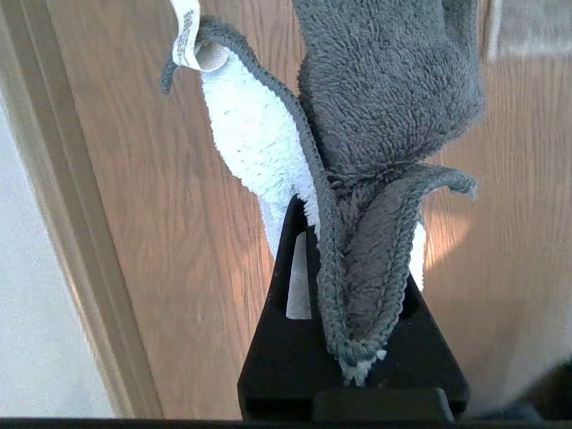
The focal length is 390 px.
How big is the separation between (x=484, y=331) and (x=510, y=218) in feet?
0.54

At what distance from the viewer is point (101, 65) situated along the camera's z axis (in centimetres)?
38.1

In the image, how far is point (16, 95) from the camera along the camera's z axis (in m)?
0.34

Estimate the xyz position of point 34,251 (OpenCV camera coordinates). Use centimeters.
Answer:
(-23.4, 3.5, 36.7)

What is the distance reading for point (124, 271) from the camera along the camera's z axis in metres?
0.49

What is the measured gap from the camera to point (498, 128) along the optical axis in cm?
37.9

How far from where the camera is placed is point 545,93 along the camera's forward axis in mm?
361

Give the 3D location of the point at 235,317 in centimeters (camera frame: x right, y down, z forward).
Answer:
(-6.6, 13.6, 51.0)

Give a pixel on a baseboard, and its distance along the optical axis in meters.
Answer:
[65,209], 0.389 meters

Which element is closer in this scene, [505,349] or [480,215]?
[480,215]

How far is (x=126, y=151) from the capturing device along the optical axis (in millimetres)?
418

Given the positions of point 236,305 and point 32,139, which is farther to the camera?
point 236,305

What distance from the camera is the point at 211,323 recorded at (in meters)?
0.52

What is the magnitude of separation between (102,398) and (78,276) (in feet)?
0.56

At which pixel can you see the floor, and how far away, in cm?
[542,209], 41.1 cm

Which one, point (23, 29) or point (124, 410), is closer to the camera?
point (23, 29)

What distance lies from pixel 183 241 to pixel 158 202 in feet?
0.18

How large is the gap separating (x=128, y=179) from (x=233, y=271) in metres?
0.16

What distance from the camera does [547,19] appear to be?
328mm
